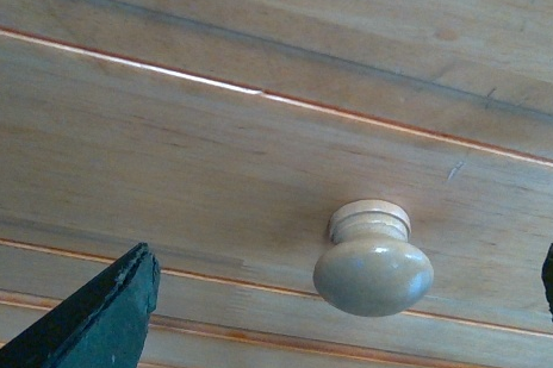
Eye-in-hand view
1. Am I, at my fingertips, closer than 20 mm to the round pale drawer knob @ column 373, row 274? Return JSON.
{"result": true}
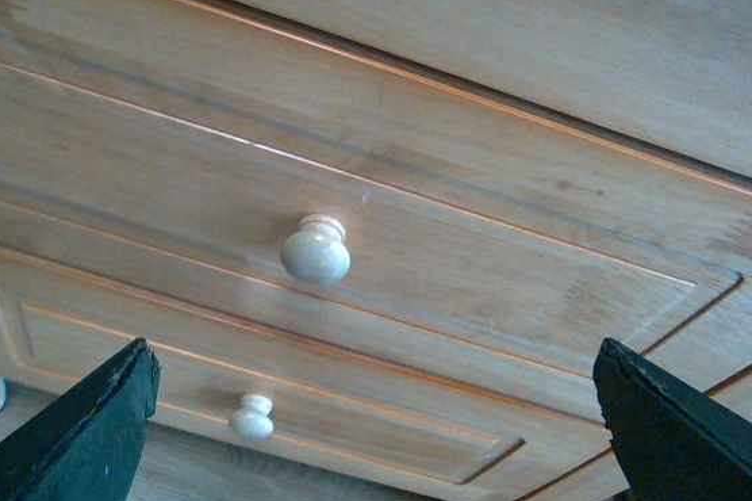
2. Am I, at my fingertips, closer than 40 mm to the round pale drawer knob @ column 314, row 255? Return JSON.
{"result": false}
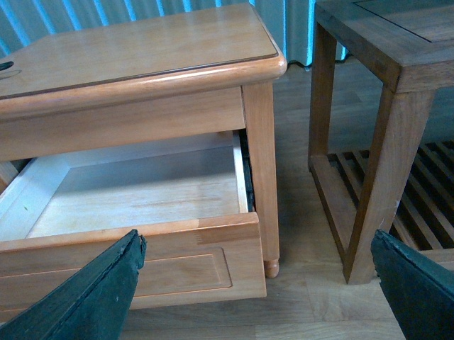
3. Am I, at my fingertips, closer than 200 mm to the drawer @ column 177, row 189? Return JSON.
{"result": false}
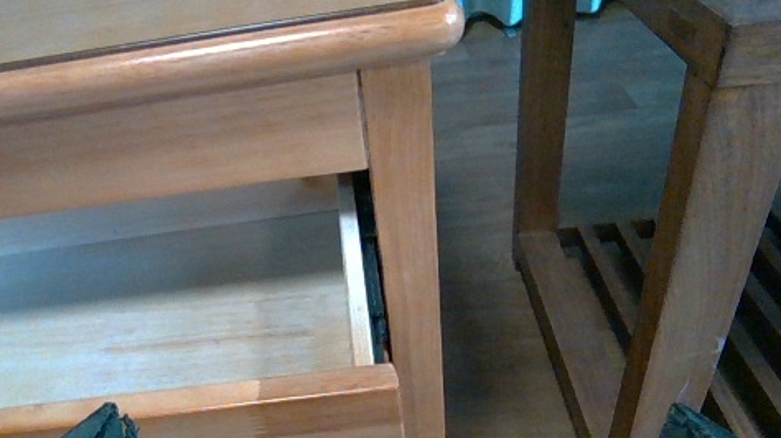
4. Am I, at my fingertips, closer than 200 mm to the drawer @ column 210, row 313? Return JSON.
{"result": false}
